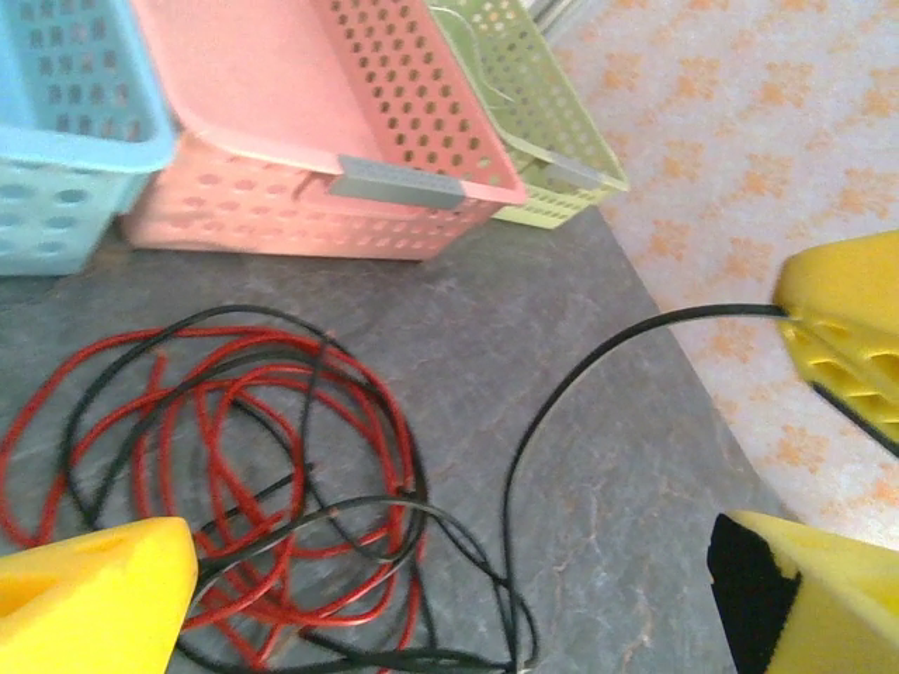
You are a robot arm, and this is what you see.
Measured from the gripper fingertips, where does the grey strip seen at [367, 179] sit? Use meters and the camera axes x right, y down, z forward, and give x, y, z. [-0.033, -0.101, 0.137]
